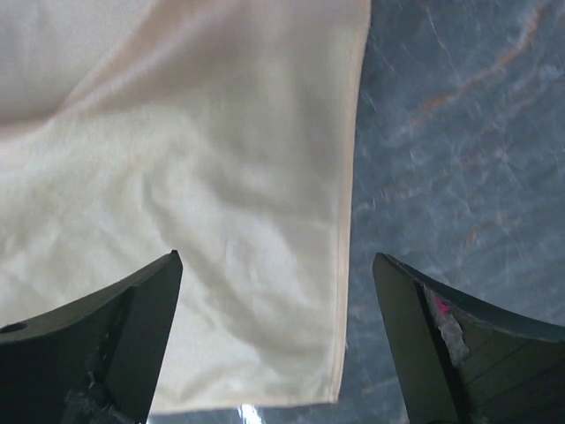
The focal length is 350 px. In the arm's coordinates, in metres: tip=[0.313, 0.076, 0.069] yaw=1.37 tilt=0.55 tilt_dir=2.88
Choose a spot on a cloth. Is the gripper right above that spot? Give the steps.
Cloth: at (187, 127)
Spot straight below the gripper: (273, 217)
Offset right in the image ≈ -0.045 m
Offset up in the image ≈ 0.053 m
Image right, in the arm's axes = (cos(yaw), sin(yaw)) = (cos(1.37), sin(1.37)) = (0.199, 0.980)
Image up, in the arm's axes = (-sin(yaw), cos(yaw)) = (-0.980, 0.199)
Move = offset right × image right + offset up × image up = -0.045 × (0.199, 0.980) + 0.053 × (-0.980, 0.199) = (-0.061, -0.034) m
Target = tip + move = (0.313, 0.076) + (-0.061, -0.034) = (0.252, 0.042) m
Length of the move = √((-0.061)² + (-0.034)²) = 0.070 m
Lined up (within 0.02 m)? 0.070 ≥ 0.02, so no
